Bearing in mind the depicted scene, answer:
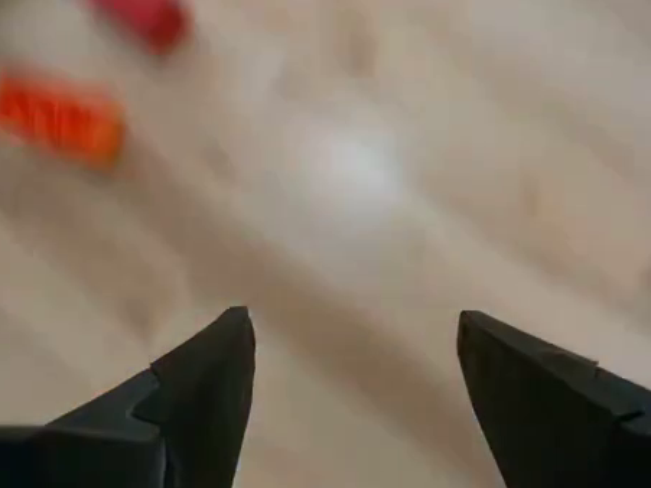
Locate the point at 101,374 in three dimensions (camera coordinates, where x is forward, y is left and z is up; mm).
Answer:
(261, 126, -74)

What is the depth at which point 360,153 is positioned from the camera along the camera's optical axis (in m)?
0.257

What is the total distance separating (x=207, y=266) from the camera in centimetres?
26.0

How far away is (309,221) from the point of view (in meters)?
0.257

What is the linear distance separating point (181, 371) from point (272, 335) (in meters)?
0.184

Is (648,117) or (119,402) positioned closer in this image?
(119,402)

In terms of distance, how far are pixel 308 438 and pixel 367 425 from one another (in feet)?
0.107

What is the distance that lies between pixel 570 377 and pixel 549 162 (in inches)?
7.97

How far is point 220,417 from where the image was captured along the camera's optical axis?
0.256 feet

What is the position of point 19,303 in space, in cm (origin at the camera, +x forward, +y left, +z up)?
(26.8, 17.8, -3.5)

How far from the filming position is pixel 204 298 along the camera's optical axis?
0.850ft

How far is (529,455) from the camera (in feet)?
0.259

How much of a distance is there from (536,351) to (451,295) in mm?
168

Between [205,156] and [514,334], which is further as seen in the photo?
[205,156]

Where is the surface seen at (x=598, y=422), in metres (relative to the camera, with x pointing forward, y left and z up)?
(0.062, -0.036, -0.024)

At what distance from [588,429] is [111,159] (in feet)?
0.881

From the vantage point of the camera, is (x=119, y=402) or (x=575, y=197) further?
(x=575, y=197)

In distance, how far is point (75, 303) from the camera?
26.5 centimetres

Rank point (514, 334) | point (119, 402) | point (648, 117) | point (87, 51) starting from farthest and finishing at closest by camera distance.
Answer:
point (87, 51) → point (648, 117) → point (514, 334) → point (119, 402)

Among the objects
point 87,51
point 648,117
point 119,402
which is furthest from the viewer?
point 87,51

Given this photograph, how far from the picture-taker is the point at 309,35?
0.263 m

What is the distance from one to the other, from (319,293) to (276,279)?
2.5 centimetres

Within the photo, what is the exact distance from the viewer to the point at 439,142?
253 mm
